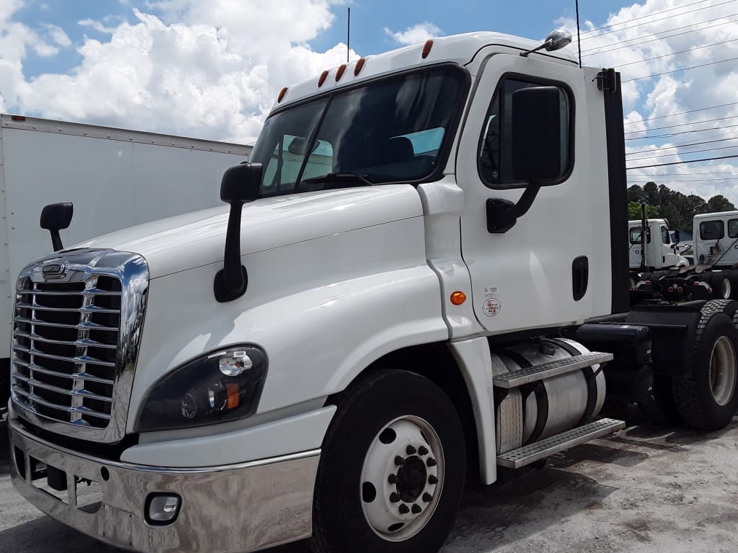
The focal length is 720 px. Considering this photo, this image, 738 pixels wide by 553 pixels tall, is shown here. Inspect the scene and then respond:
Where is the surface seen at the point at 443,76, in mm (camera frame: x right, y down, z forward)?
(429, -1144, 4176)

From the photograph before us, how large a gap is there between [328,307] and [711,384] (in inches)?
176

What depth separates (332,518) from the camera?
318 centimetres

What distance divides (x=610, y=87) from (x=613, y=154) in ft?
1.55

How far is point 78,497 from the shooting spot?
3298mm

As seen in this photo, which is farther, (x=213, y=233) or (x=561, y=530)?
(x=561, y=530)

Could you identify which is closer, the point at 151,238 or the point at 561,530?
the point at 151,238

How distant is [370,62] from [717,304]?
421cm

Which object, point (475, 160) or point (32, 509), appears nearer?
point (475, 160)

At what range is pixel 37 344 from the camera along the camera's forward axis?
3497mm

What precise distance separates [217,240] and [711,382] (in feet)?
16.0

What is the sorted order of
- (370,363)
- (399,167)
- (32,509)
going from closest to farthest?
(370,363) < (399,167) < (32,509)

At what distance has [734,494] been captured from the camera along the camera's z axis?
4647 millimetres

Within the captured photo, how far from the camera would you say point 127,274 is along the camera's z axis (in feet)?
10.0

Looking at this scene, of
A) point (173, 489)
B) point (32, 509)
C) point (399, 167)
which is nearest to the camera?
point (173, 489)

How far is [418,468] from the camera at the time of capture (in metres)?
3.55

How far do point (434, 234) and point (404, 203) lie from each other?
10.0 inches

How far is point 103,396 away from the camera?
3.08 meters

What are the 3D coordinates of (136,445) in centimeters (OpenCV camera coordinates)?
(-97, 70, 301)

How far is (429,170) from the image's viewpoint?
398 centimetres

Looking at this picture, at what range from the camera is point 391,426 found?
136 inches

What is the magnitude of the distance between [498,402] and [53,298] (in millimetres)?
2434

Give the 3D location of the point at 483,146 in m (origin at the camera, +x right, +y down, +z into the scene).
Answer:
(0.65, -0.74, 4.14)
